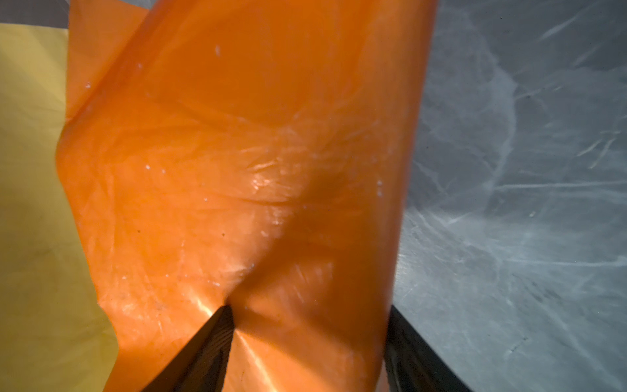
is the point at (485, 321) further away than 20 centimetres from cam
No
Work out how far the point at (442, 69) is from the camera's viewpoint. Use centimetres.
10.9 centimetres
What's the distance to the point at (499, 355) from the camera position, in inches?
5.6 inches
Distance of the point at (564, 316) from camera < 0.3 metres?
Yes
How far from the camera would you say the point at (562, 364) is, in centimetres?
13.3 centimetres
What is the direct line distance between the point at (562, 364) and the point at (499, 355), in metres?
0.029 metres
